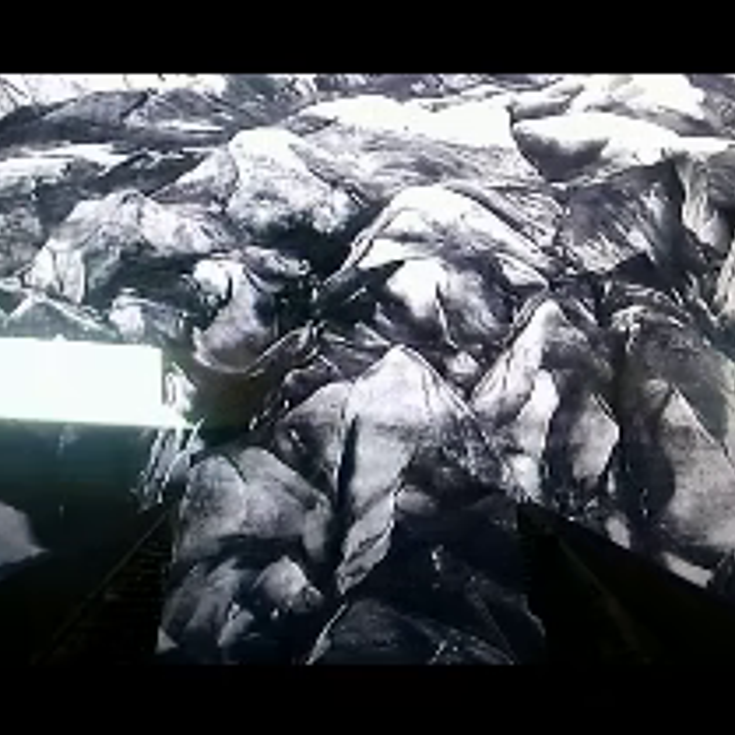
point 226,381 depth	321 mm.
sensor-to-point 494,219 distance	325 mm.
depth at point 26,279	304 mm.
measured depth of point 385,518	338 mm.
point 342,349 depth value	325 mm.
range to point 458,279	327 mm.
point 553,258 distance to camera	330 mm.
